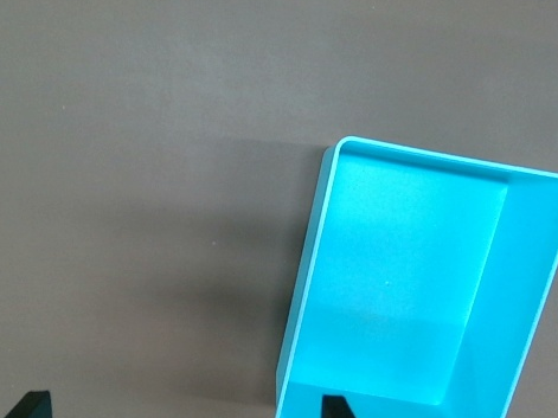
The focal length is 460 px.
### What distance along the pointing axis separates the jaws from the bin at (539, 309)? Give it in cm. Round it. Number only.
28

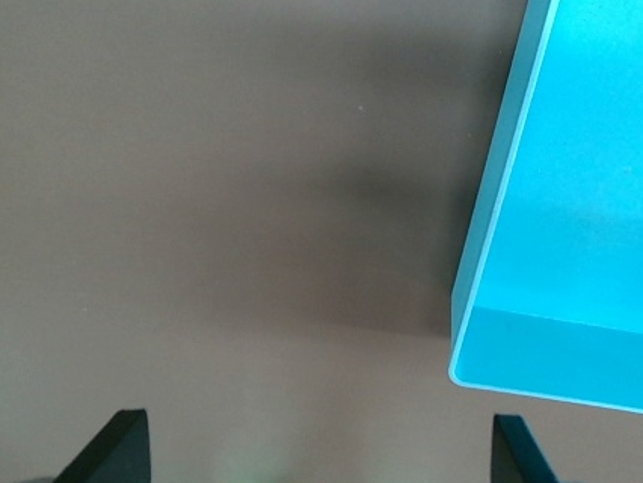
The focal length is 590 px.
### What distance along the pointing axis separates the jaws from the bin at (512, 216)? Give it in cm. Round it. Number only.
33

